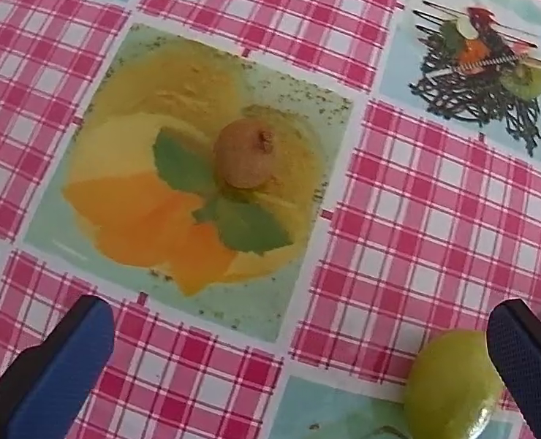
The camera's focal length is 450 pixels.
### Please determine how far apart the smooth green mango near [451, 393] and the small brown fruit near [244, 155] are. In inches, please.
About 4.6 in

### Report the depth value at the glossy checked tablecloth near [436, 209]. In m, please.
About 0.191 m

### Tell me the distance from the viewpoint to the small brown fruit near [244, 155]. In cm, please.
About 16.5 cm

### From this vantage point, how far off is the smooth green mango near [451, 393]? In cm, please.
About 14.4 cm

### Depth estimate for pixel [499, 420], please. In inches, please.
About 6.8 in

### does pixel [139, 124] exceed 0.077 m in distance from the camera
Yes

